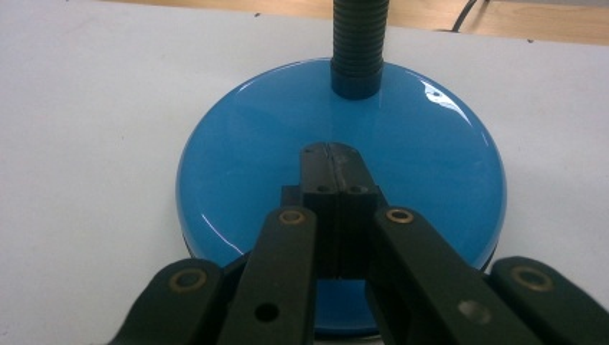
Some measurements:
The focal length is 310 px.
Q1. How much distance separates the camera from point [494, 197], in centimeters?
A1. 11.7 cm.

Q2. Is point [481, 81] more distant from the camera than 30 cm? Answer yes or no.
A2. No.

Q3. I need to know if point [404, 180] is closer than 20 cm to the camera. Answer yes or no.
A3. Yes.

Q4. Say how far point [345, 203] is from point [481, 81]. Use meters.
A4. 0.162 m.

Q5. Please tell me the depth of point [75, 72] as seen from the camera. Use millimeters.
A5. 225 mm.

